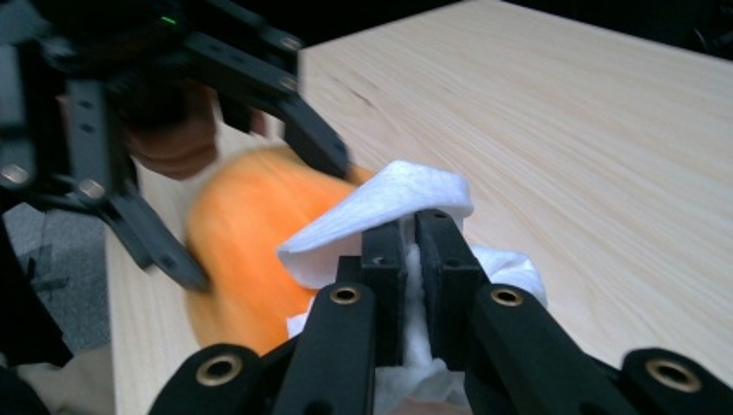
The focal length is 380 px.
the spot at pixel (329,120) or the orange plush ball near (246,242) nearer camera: The orange plush ball near (246,242)
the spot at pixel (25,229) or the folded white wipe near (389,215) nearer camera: The folded white wipe near (389,215)
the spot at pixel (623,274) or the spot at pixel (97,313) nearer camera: The spot at pixel (623,274)
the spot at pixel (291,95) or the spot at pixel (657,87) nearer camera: The spot at pixel (291,95)
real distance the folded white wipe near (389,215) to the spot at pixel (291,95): 7.8cm
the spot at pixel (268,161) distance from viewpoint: 14.1cm
